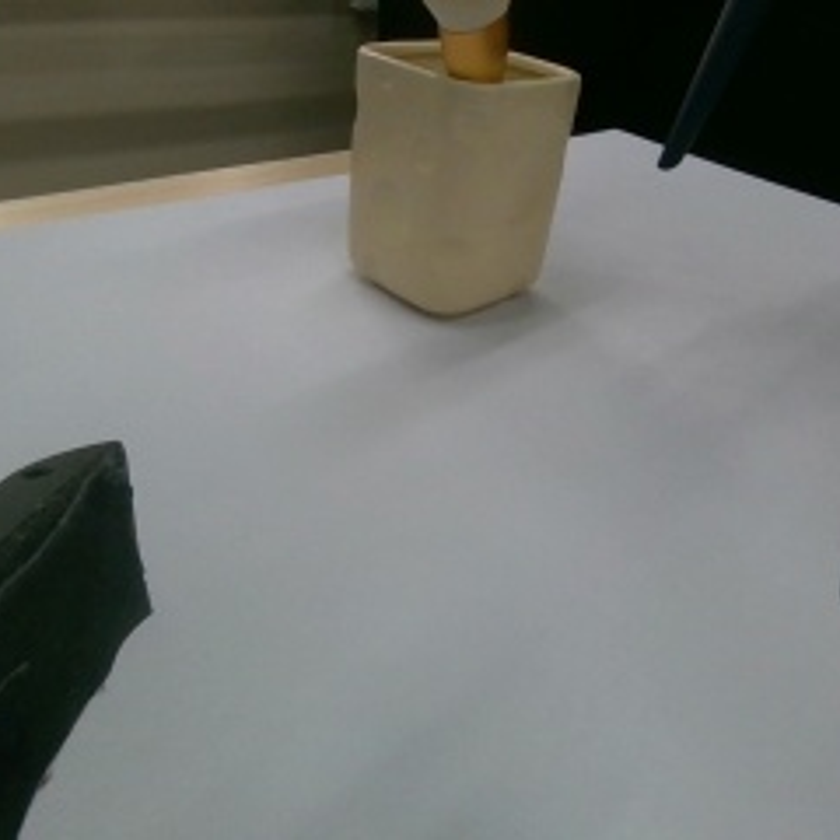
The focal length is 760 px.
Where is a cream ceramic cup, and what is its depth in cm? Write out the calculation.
Position in the image: (460, 141)
Edges: (437, 313), (467, 81)
Apparent size = √((467 - 437)² + (313 - 81)²) = 234 px
True size ≈ 10.2 cm
Depth = focal length · true size / apparent size = 760 · 10.2 / 234 = 33.1 cm
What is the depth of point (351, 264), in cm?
40.6
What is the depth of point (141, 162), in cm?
158.5
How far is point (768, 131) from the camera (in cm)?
87.3
